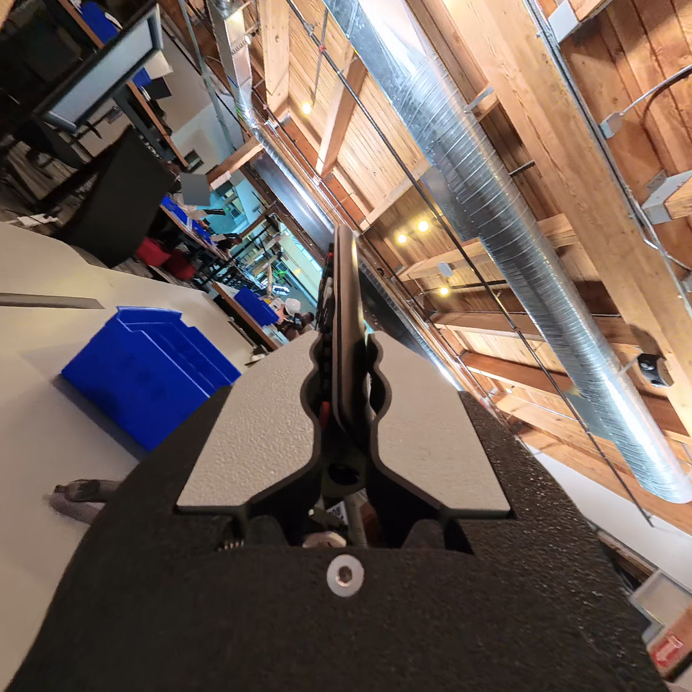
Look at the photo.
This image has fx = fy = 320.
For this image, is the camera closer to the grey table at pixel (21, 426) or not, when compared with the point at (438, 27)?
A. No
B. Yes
B.
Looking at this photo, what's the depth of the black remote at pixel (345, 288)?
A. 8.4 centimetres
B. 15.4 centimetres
B.
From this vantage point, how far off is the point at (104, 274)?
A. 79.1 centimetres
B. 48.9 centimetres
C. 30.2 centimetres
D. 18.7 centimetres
A.
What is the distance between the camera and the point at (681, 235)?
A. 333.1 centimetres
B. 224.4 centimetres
B.
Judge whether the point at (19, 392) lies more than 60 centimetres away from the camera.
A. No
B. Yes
A.
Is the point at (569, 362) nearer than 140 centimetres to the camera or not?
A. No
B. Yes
A.
